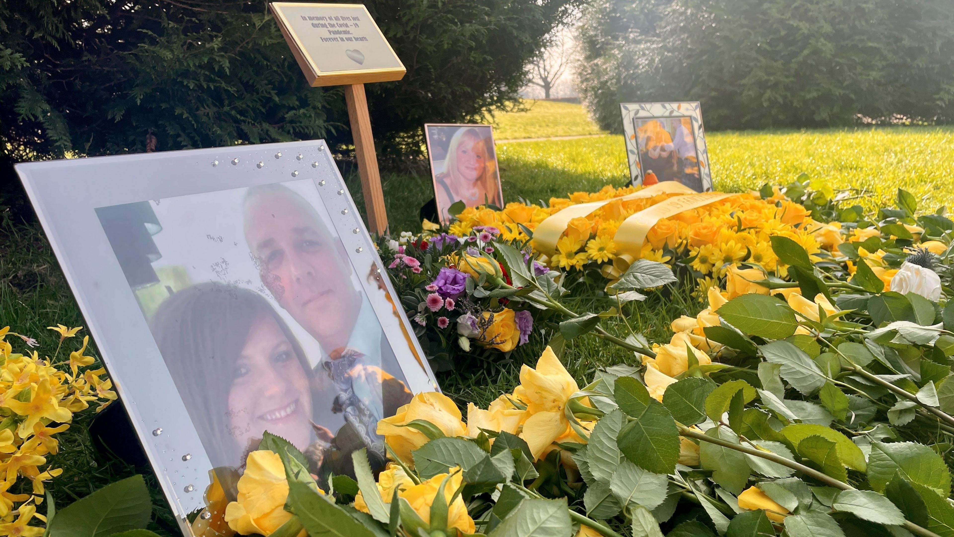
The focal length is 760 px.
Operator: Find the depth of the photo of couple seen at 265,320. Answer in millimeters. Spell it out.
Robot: five hundred thirty-eight millimetres
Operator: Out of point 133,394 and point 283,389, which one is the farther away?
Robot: point 283,389
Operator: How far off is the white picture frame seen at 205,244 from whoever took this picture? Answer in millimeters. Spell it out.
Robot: five hundred twenty-nine millimetres
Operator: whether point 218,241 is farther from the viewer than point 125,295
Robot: yep
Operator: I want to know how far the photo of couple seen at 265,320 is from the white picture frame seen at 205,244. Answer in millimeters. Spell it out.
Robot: sixty-seven millimetres
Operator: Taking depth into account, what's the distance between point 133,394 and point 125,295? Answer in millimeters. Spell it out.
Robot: sixty-two millimetres
